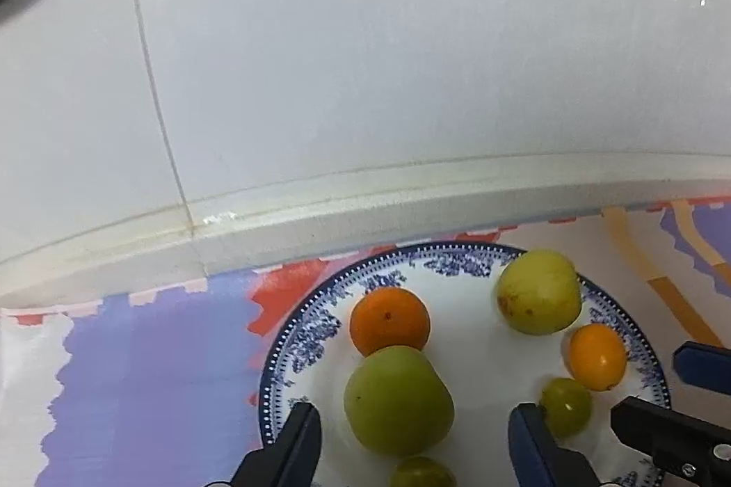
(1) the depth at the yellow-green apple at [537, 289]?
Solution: 218mm
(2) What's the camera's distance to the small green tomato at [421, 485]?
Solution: 157mm
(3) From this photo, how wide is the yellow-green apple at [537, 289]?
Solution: 47mm
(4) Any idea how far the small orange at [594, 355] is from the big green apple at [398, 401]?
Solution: 105mm
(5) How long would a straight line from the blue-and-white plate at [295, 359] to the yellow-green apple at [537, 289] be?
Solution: 133mm
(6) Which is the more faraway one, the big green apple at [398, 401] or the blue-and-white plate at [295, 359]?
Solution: the blue-and-white plate
